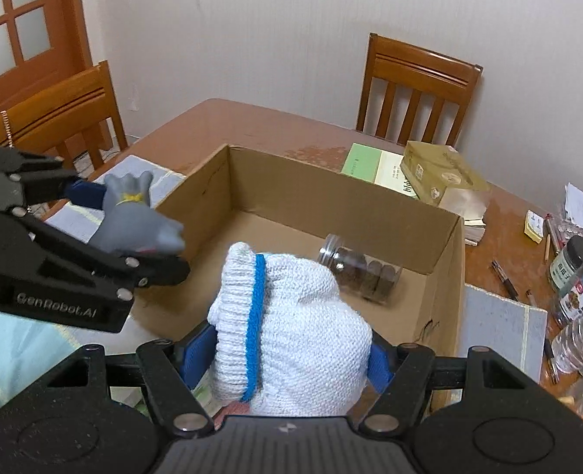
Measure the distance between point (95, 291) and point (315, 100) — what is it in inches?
49.03

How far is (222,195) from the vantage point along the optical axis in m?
0.41

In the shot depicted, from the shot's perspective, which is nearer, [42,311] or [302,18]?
[42,311]

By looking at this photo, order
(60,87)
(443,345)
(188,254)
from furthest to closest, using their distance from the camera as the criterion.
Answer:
(60,87)
(188,254)
(443,345)

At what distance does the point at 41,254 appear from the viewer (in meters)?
0.09

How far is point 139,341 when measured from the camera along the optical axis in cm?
30.7

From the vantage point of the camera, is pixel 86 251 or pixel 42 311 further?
pixel 86 251

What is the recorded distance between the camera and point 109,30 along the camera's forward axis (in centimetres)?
135.3

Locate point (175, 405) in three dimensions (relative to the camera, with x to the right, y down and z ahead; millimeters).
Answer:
(-25, 36, 59)

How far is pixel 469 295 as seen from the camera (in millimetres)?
366

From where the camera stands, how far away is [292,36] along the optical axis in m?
1.05

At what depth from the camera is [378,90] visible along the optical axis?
1025 millimetres

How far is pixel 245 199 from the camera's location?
43.0 cm

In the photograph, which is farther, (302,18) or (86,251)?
(302,18)

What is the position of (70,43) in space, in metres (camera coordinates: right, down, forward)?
(-1.306, -1.180, 1.337)

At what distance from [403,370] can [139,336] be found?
31.3 centimetres

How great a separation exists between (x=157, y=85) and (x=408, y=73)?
1285 millimetres

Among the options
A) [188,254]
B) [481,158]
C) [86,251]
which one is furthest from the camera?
[481,158]

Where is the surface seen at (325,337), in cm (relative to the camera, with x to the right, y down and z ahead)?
(1.2, 3.6, 11.2)

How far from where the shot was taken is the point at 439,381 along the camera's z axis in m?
0.08

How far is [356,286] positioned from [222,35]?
1276 millimetres

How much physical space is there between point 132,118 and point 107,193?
6.416 feet

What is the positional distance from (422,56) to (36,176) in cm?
106.7
